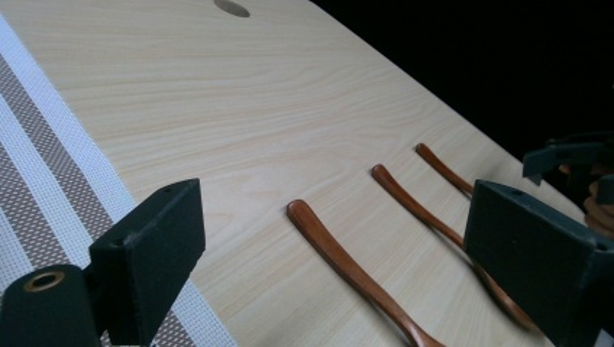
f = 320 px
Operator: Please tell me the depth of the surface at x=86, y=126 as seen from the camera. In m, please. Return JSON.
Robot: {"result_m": 0.19}
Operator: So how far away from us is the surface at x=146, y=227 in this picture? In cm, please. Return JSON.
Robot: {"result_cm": 6}
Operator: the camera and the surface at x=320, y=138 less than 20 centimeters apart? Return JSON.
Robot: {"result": false}
